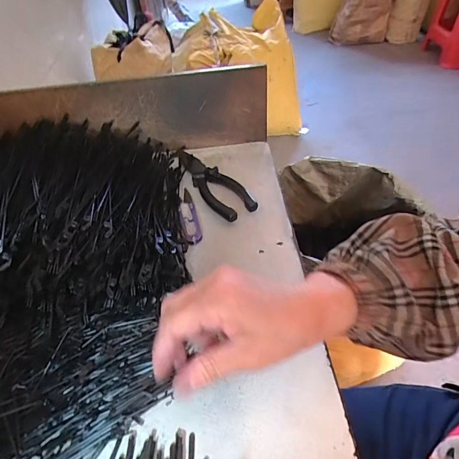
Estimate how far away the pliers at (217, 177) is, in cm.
47.0
